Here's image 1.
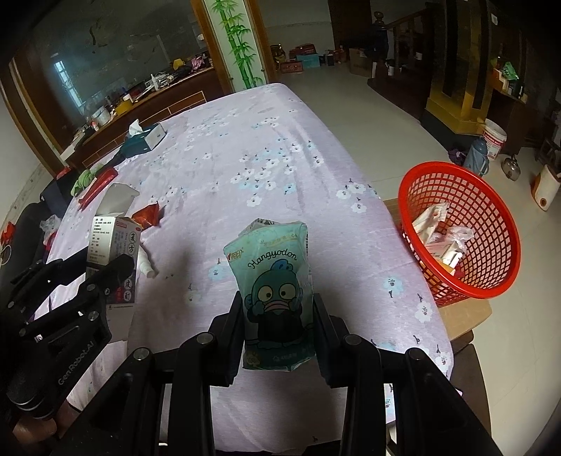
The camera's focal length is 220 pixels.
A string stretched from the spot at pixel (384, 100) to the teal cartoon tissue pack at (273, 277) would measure 2.841 m.
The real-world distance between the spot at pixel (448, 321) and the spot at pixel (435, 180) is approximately 0.249 m.
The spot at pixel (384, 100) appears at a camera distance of 1.941 m.
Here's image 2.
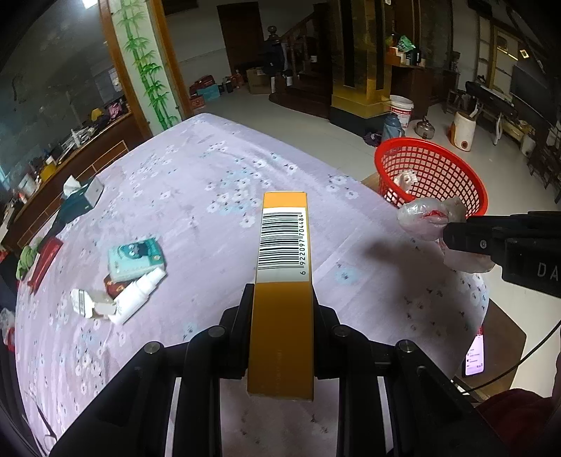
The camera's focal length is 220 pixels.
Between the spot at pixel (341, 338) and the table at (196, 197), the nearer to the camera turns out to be the spot at pixel (341, 338).
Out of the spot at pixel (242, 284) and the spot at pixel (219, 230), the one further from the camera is the spot at pixel (219, 230).
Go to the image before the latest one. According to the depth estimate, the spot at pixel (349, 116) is 1.791 m from the camera.
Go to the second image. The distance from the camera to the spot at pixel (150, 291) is 0.221 m.
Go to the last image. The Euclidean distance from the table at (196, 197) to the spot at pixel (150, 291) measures 0.176 m.
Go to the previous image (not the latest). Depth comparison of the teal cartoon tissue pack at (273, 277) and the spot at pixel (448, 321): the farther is the spot at pixel (448, 321).
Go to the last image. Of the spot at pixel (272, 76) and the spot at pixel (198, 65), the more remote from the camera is the spot at pixel (198, 65).
